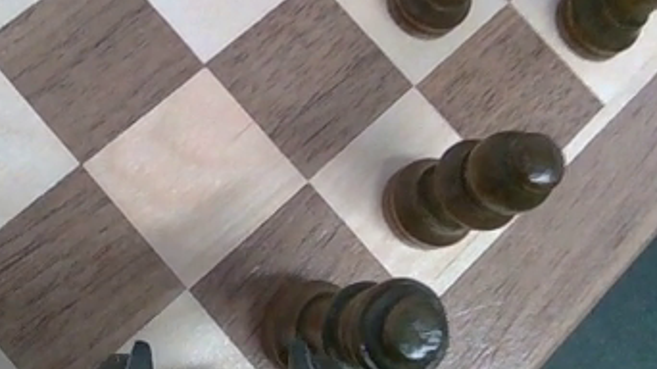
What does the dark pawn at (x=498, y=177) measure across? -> 0.6 inches.
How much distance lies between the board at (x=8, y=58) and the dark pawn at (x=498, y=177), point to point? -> 3.4 inches.
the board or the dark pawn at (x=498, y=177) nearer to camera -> The dark pawn.
